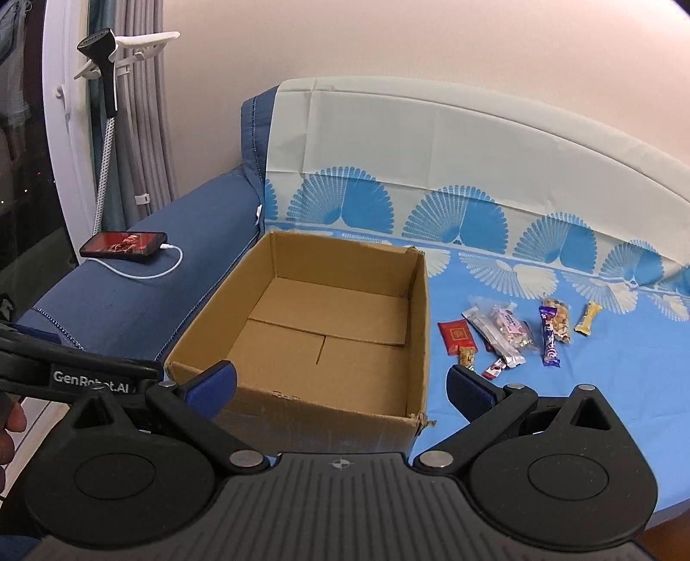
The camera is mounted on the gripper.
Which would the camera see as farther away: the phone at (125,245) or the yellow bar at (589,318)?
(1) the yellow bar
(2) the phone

1

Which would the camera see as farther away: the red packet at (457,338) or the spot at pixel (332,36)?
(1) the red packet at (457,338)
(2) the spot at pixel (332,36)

2

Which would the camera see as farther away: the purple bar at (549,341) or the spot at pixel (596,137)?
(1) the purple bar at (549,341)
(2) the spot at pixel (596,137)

2

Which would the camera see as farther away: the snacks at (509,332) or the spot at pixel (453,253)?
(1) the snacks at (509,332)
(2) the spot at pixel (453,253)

2

